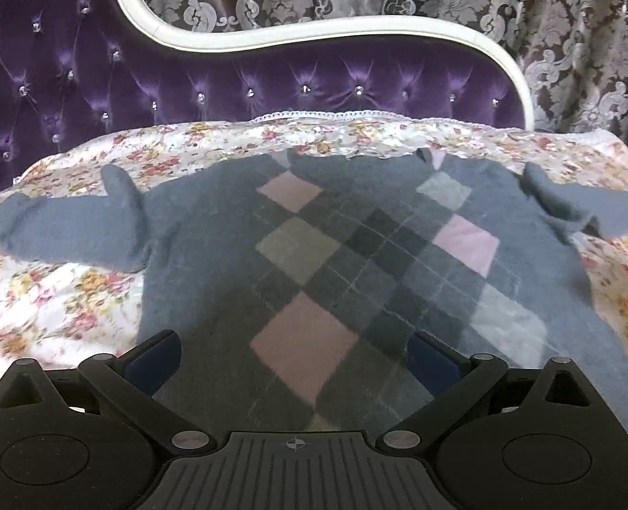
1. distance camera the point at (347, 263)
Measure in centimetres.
27.0 centimetres
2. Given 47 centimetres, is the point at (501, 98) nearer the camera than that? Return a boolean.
false
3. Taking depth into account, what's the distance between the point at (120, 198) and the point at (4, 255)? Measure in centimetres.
16.1 centimetres
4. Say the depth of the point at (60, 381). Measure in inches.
2.9 inches
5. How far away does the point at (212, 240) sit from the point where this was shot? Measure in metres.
0.288 metres
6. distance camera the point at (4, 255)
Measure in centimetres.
27.4 centimetres
